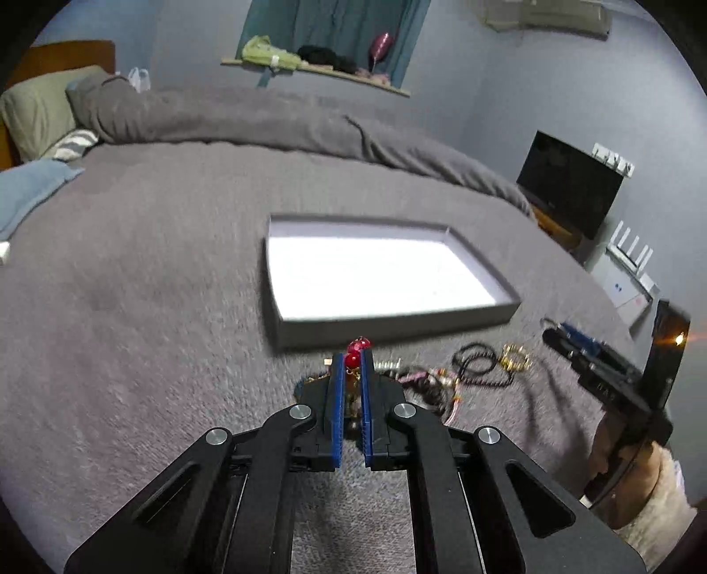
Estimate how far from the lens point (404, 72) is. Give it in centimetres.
Around 177.3 cm.
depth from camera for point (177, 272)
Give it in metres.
Around 0.256 m.
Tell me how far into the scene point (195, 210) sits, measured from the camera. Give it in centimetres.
Around 35.5 cm.
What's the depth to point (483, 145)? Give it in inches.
Around 78.9 in.
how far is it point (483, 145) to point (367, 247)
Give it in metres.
Around 2.353 m.
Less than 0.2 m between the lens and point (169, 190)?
No.
